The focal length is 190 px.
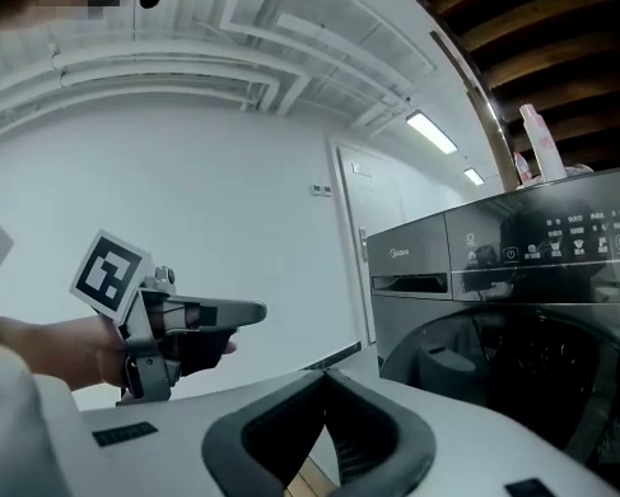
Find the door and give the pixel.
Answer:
(541, 382)

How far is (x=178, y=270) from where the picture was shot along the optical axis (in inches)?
40.36

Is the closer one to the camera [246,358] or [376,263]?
[376,263]

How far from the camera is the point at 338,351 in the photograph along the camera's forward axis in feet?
4.723

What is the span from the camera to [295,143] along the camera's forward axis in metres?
1.610

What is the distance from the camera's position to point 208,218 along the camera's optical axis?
1.169 metres

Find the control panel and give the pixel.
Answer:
(581, 242)

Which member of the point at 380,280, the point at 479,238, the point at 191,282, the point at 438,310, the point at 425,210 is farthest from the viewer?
the point at 425,210

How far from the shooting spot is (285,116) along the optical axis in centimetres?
161.6

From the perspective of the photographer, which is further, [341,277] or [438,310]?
[341,277]

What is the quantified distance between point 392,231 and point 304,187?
1.324 meters

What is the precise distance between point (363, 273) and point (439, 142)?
204.3 centimetres

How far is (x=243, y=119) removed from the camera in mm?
1412

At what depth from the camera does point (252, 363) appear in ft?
3.634

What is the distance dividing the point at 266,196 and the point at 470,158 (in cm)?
357.1

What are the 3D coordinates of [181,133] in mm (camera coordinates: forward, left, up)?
(1158, 905, 830)

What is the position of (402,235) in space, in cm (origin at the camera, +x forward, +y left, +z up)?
(32.4, -16.6, 2.7)

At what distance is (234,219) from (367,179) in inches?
55.83

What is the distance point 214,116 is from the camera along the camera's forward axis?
129.6cm
